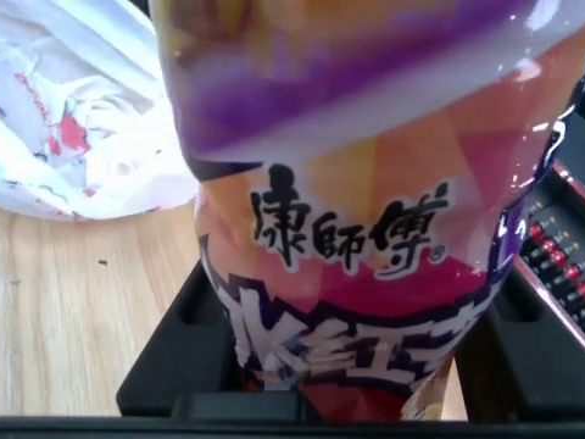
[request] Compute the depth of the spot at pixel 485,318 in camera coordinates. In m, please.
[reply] ~0.077 meters
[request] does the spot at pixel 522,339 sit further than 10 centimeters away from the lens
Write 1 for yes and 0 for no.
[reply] 0
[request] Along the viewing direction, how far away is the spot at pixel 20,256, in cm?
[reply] ~24.7 centimeters
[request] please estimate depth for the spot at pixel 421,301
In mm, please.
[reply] ~65 millimeters
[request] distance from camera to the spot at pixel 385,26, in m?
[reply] ~0.046 meters
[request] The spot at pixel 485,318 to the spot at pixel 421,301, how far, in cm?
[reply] ~2.2 centimeters
